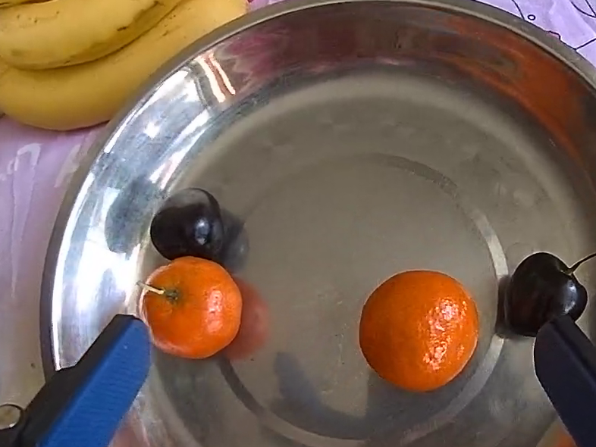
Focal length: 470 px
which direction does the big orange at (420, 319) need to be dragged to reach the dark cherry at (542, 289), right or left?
Right
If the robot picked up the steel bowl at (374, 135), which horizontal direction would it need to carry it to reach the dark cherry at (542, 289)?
Right
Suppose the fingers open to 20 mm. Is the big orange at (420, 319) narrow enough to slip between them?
No
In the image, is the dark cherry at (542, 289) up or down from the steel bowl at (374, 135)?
Down
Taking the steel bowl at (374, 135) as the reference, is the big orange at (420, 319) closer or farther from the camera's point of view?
Closer
